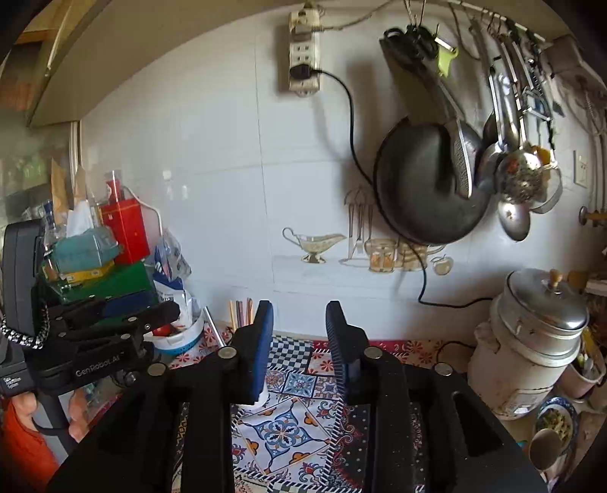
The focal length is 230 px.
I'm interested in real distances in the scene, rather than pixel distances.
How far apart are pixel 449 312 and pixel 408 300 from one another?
0.12 meters

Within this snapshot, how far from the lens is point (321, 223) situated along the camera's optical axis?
0.47m

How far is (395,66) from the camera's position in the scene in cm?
26.3

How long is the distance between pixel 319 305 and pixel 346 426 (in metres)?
0.29

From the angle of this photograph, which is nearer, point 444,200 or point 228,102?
point 444,200

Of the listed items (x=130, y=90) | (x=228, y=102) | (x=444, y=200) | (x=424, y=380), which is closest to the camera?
(x=424, y=380)

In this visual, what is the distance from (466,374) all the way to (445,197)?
40.7cm

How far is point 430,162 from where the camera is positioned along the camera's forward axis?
292 mm

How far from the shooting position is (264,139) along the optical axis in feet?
1.43

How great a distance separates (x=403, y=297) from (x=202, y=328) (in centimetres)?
53.1

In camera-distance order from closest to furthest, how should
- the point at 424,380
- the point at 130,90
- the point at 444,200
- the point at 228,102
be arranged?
the point at 424,380 < the point at 444,200 < the point at 228,102 < the point at 130,90

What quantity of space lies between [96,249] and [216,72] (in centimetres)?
53.7

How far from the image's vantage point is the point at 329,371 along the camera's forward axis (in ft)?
1.68

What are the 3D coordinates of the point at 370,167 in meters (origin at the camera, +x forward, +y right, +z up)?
(0.401, 0.138, 0.155)

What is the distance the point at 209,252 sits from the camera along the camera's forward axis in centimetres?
57.8

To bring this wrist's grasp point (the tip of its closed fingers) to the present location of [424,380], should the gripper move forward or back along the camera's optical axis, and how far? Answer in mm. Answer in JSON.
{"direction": "back", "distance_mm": 69}

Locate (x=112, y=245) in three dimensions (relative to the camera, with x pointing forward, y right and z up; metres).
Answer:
(0.520, -0.530, 0.014)

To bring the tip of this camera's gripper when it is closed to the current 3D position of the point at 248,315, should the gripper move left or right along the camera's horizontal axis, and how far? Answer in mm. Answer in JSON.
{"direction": "left", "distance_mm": 102}

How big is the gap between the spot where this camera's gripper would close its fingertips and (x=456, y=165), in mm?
308

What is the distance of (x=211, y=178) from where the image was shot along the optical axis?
50.0 cm

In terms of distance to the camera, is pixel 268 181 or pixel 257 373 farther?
pixel 268 181

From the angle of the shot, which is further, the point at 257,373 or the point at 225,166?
the point at 225,166

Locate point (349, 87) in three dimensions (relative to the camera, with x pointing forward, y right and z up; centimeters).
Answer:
(35.3, 9.9, 30.4)

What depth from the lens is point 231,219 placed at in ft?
1.72

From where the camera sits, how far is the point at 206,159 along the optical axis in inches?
19.13

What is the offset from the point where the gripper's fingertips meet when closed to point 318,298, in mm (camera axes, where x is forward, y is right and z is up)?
(409, 50, -76)

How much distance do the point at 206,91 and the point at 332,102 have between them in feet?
0.96
